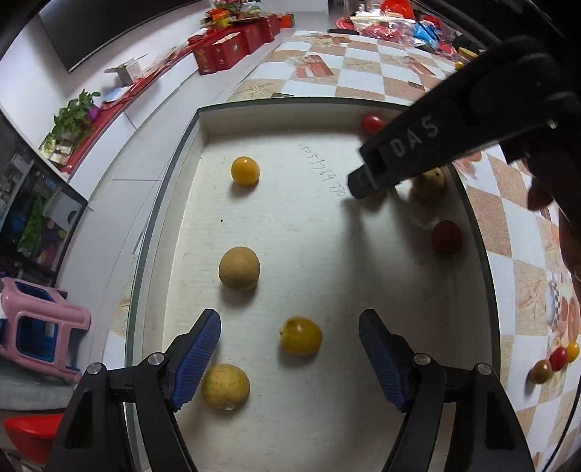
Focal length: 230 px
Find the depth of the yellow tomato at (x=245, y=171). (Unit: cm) It's about 15.8 cm away.
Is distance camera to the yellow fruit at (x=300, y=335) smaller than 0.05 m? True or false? false
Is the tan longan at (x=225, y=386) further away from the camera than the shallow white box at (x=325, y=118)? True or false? false
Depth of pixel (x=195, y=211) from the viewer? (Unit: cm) 16.6 cm.
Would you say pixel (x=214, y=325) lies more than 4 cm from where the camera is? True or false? true
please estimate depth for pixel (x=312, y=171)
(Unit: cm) The depth is 17.3 cm.
